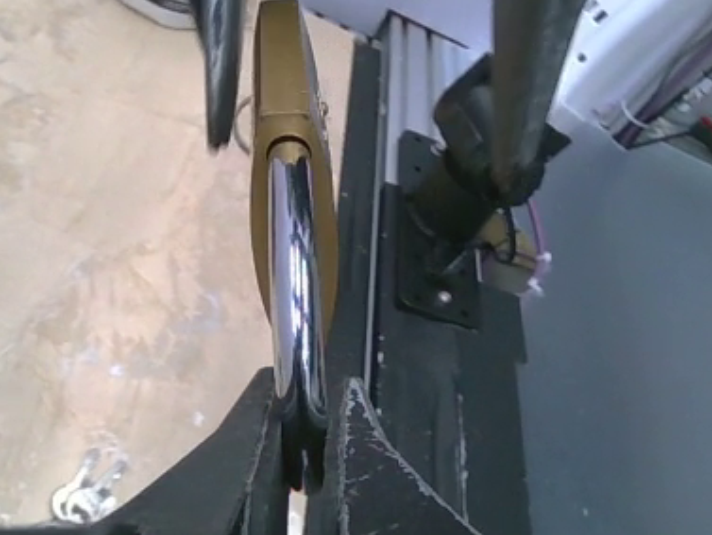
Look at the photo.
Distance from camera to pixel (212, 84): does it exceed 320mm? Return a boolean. false
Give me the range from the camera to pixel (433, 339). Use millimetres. 533mm
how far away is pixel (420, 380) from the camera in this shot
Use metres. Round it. 0.50m
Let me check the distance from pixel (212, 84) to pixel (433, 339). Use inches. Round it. 15in
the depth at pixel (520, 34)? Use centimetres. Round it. 17cm
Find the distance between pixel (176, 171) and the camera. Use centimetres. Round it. 53cm
